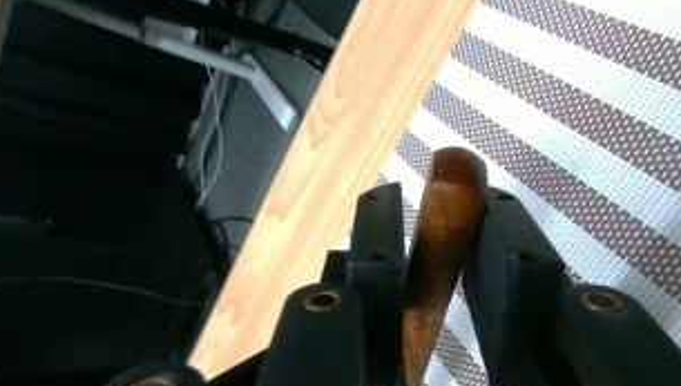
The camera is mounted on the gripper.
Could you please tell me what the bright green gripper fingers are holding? The gripper fingers are actually black, and they are holding a glossy brown wooden object.
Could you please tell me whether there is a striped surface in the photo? Yes, there is a surface with wide stripes in view.
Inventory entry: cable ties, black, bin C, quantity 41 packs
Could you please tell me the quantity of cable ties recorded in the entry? The entry records 41 packs of cable ties.
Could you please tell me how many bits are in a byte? Eight bits
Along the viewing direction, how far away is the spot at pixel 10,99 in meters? 1.71
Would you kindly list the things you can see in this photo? I can see black gripper fingers, a glossy brown wooden object, a striped woven mat, a light wooden table edge, and some cables and a grey metal leg below.
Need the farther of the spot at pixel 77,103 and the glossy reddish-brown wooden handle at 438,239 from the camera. spot at pixel 77,103
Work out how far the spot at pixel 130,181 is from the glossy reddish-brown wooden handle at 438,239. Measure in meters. 1.89
